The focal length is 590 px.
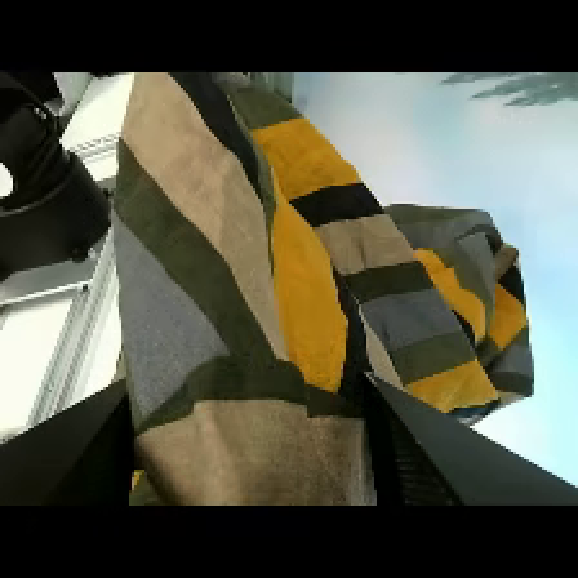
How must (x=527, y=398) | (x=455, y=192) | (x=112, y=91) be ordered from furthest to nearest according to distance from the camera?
(x=112, y=91)
(x=455, y=192)
(x=527, y=398)

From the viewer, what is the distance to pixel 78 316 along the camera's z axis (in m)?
0.587

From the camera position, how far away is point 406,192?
1.733 ft

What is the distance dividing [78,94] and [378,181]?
26.96 inches

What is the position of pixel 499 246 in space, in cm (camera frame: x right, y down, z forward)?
(17.1, -5.1, 40.9)

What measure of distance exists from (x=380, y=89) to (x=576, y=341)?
0.401 m

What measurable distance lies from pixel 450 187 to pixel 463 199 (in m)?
0.022

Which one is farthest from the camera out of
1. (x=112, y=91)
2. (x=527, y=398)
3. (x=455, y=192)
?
(x=112, y=91)

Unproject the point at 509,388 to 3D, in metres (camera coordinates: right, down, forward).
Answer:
(0.161, 0.043, 0.369)

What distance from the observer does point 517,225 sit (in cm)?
45.5

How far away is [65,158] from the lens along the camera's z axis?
631 millimetres

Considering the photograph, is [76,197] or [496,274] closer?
[496,274]

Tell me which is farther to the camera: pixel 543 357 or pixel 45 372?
pixel 45 372

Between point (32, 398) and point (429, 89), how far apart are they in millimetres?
506

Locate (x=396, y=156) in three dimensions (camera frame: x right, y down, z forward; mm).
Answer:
(139, -158, 570)

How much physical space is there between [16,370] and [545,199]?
1.606 ft

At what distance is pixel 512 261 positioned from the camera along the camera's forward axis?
406mm

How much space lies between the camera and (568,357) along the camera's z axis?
0.369 metres

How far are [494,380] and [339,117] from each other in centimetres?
38.9

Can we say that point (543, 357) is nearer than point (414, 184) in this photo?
Yes

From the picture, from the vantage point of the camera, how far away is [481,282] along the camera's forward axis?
0.380 m

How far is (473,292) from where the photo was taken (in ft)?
1.218

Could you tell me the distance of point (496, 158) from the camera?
51.4 cm
